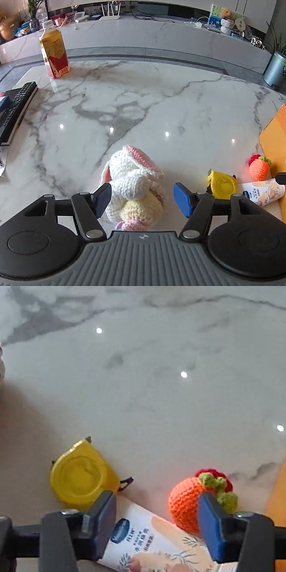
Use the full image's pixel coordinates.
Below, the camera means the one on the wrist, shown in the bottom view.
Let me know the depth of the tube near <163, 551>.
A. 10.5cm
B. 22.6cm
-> B.
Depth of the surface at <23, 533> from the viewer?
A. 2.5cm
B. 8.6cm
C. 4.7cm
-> B.
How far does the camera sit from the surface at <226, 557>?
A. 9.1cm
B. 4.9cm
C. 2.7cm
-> A.
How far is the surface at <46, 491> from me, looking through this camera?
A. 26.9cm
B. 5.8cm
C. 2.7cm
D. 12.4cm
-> A.
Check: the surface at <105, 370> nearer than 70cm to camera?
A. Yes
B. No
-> A.
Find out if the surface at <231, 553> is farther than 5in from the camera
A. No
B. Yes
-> A.
